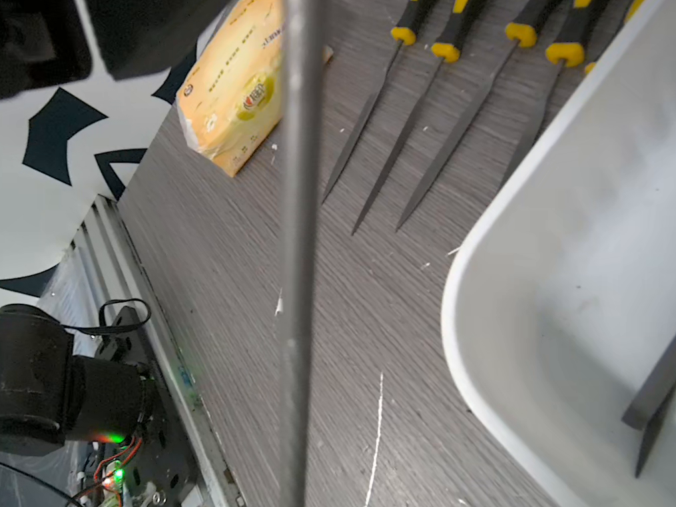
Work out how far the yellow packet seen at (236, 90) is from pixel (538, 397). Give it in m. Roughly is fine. I'd say 0.30 meters.
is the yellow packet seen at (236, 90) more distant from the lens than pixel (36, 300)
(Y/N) N
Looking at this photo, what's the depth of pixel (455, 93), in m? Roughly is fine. Its depth is about 0.29 meters.
